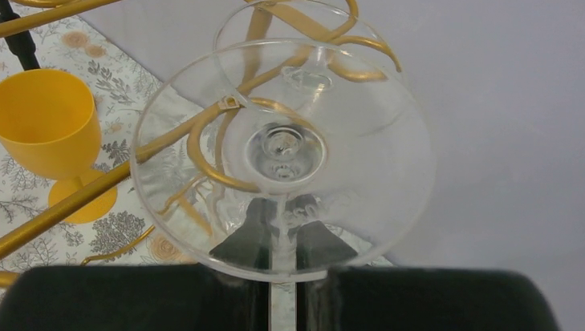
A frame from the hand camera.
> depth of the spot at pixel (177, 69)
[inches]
20.2 in
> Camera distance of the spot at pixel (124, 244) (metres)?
0.404 m
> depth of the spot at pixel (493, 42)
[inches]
10.0 in
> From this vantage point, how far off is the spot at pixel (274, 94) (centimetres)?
13.8 cm
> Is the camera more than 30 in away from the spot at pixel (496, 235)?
no
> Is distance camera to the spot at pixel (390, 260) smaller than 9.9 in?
no
